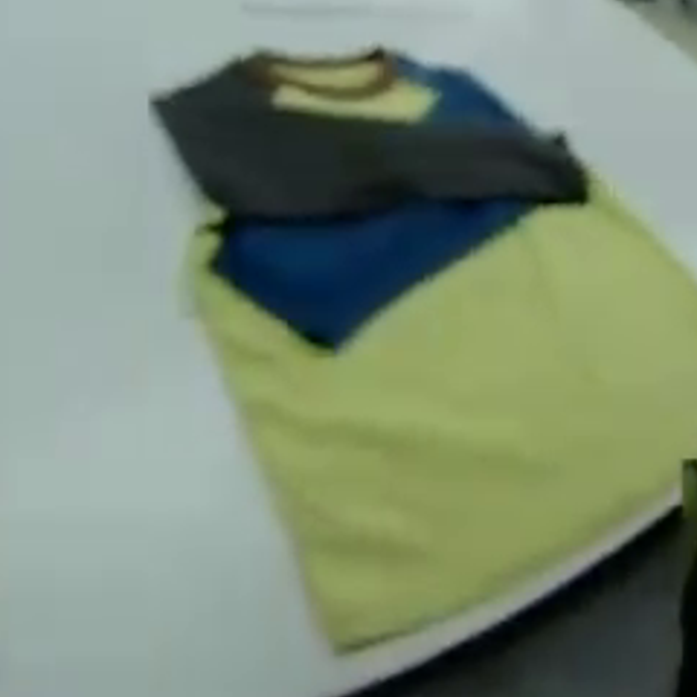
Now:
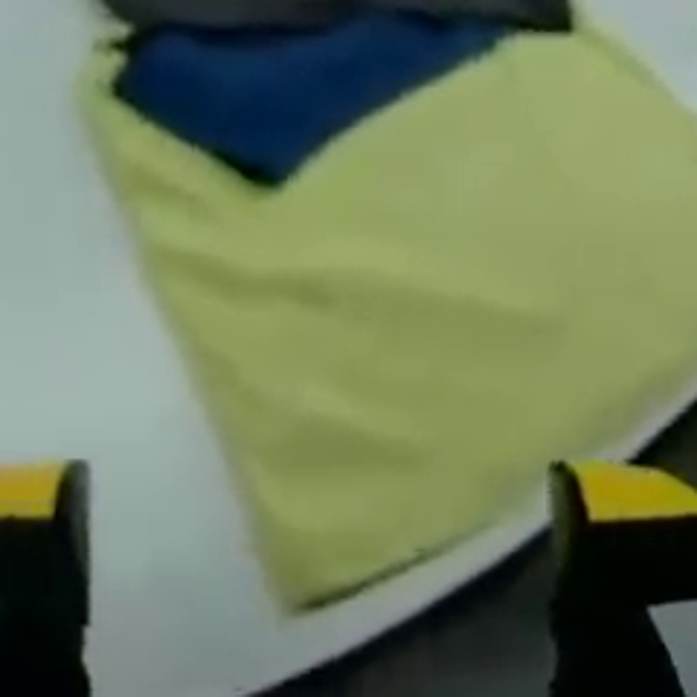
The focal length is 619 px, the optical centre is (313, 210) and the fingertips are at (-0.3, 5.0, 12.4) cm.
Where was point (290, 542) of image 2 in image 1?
[336, 606]
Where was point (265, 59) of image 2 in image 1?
[330, 243]
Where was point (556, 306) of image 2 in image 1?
[556, 448]
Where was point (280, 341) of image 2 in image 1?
[338, 471]
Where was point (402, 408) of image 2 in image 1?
[424, 519]
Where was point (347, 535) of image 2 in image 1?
[378, 603]
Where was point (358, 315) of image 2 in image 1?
[398, 454]
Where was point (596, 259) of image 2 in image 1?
[587, 410]
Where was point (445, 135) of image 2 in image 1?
[470, 307]
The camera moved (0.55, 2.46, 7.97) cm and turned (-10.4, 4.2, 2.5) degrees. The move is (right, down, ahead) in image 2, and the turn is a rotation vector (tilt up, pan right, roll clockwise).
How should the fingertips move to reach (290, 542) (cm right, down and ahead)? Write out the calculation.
Same point in image 1: (336, 606)
Lens distortion: too large to triangulate
Depth: about 15.9 cm
Right of the camera: about -0.6 cm
Down from the camera: about 9.5 cm
Offset = (right, down, depth) - fingertips = (-0.6, 9.5, 15.9) - (-0.3, 5.0, 12.4) = (-0.3, 4.5, 3.5) cm
Between the fingers? no
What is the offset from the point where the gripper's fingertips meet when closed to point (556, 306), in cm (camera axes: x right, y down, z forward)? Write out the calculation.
Same point in image 1: (556, 448)
Lens distortion: too large to triangulate
Depth: about 23.7 cm
Right of the camera: about 9.9 cm
Down from the camera: about 3.9 cm
Offset = (right, down, depth) - fingertips = (9.9, 3.9, 23.7) - (-0.3, 5.0, 12.4) = (10.2, -1.1, 11.3) cm
Between the fingers? no
